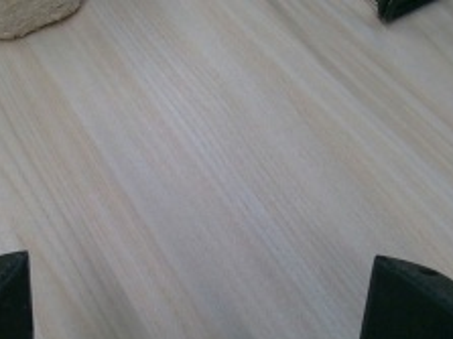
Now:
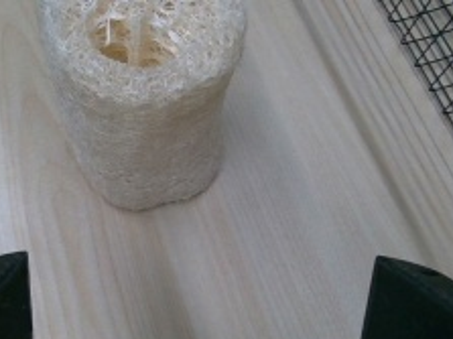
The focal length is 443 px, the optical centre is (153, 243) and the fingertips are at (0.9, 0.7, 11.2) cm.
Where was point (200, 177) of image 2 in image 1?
[69, 1]
